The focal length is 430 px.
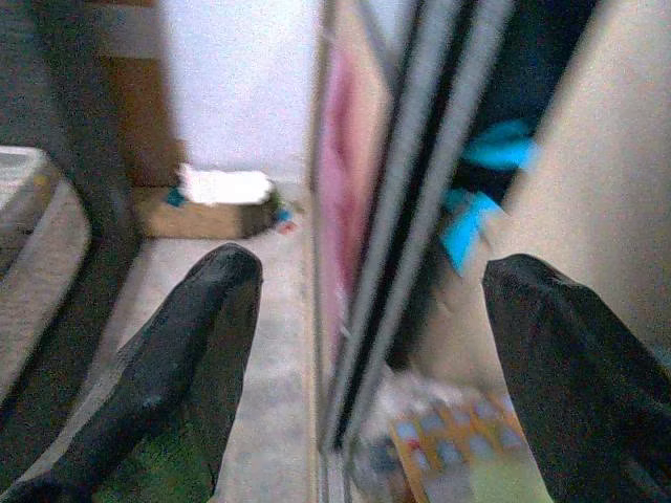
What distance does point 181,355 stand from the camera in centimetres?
6.1

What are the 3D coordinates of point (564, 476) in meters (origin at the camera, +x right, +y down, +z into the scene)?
(0.039, 0.038, 0.071)

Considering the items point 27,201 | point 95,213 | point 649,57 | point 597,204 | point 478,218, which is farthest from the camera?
point 95,213

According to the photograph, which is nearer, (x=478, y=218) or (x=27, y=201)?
(x=478, y=218)

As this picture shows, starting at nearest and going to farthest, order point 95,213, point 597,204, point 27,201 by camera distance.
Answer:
point 597,204
point 27,201
point 95,213

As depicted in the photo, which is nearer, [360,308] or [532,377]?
[532,377]

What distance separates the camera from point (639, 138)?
14.37 inches

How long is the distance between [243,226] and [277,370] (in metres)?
0.488

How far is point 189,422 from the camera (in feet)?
0.201

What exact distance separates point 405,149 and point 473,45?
0.093 metres

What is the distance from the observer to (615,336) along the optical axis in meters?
0.067

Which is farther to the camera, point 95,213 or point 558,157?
point 95,213

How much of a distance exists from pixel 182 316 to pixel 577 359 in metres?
0.062

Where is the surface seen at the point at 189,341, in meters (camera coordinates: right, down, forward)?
(-0.022, 0.013, 0.063)

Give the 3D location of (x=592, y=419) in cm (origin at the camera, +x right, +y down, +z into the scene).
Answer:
(3.9, 2.5, 6.3)

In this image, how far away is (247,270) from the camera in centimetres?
9.0

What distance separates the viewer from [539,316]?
7.7 centimetres

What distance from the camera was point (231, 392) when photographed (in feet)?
0.266

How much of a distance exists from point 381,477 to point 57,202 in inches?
28.80

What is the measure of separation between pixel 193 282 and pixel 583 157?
397mm

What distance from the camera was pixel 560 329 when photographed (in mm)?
71

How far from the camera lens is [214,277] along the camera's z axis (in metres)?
0.079

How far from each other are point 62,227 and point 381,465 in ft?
2.288
